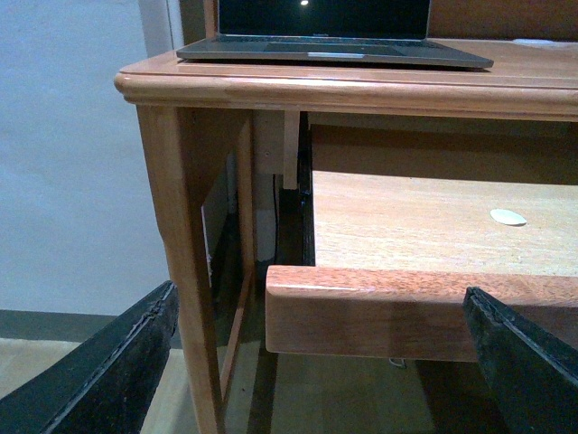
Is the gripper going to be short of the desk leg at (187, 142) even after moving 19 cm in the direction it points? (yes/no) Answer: yes
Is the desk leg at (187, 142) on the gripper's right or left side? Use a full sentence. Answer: To center on the desk leg at (187, 142), the arm must translate left.
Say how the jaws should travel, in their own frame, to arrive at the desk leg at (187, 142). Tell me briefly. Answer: You'd move 10.8 cm left, 4.0 cm down and 26.8 cm forward.
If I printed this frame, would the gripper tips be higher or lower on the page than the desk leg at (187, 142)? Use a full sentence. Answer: In the frame, the gripper tips appear lower than the desk leg at (187, 142).
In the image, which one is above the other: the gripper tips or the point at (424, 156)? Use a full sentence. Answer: In the image, the point at (424, 156) is above the gripper tips.
